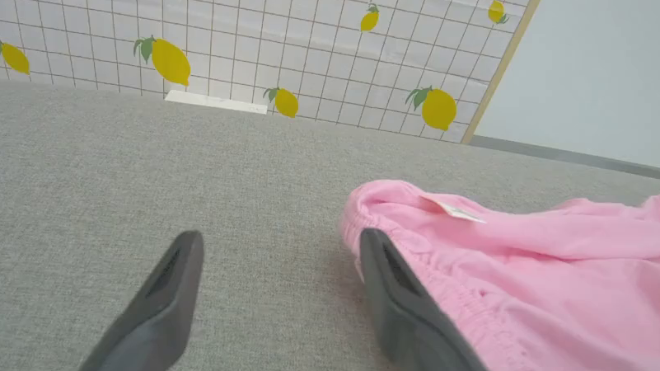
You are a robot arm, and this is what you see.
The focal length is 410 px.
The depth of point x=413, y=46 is 859 millimeters.
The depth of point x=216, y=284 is 203 millimeters.
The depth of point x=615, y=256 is 275 millimeters.
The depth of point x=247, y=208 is 258 millimeters.
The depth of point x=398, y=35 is 844 millimeters.
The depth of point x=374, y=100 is 918 millimeters.
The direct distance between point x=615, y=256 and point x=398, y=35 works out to 665 millimeters.
